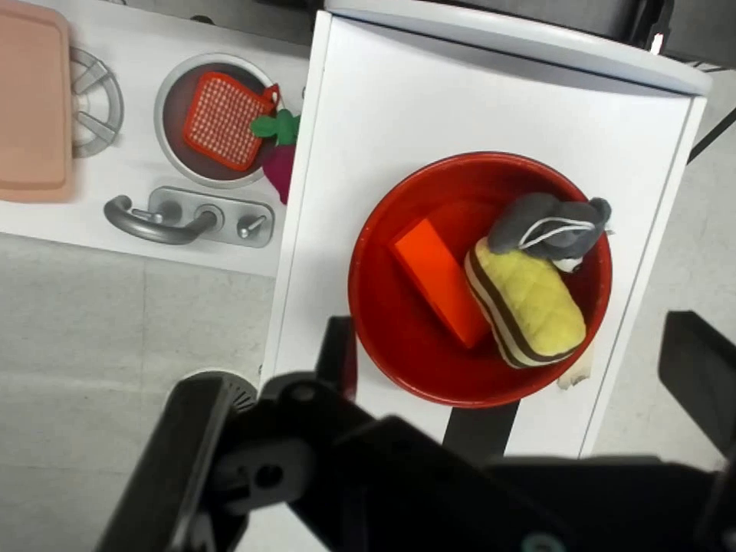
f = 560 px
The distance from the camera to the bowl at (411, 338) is 0.388 metres.
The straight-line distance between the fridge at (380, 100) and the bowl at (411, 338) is 0.159 metres.
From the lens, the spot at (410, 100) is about 0.357 metres away.
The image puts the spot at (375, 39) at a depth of 0.346 metres.
